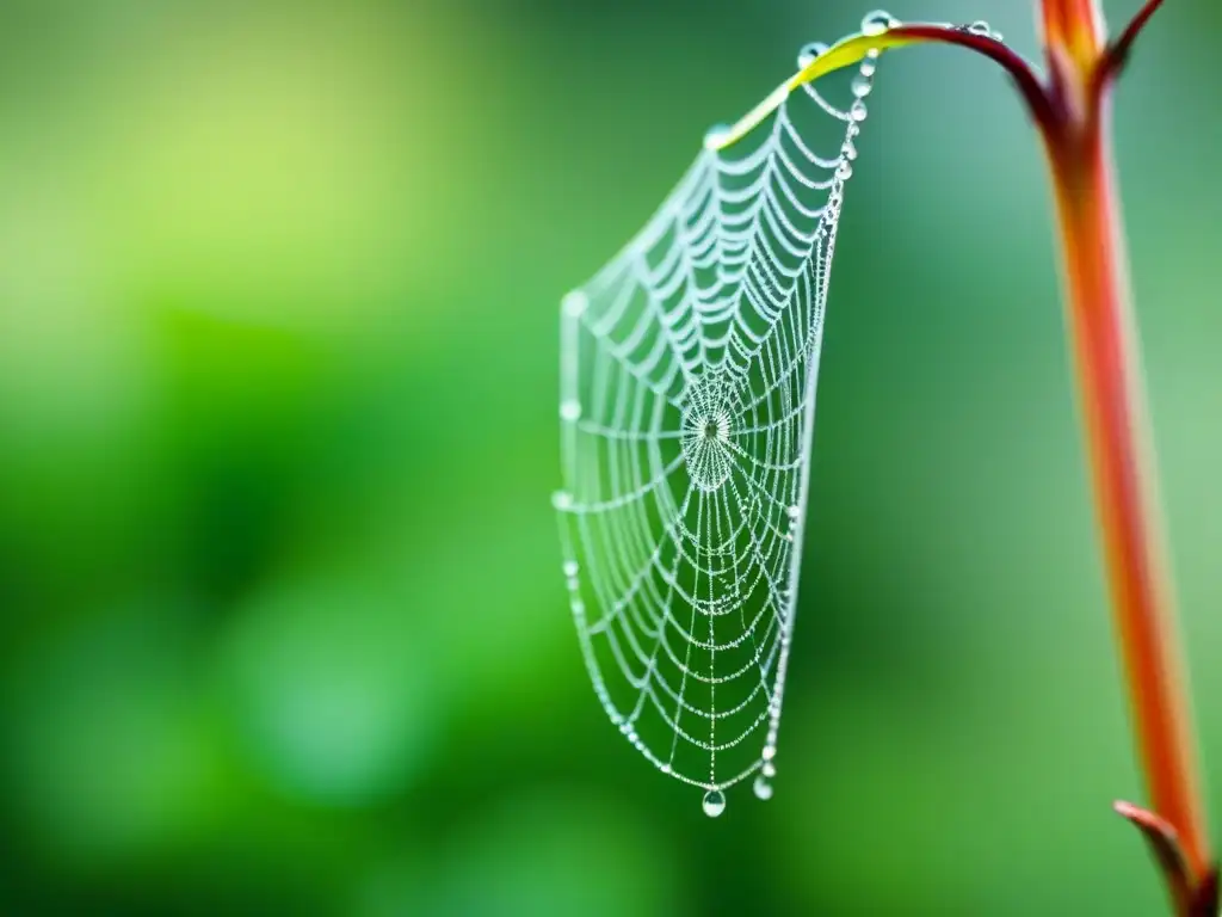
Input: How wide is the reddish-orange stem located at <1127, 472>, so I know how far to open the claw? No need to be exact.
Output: 6 millimetres
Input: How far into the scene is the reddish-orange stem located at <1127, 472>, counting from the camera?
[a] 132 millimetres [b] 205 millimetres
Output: [b] 205 millimetres
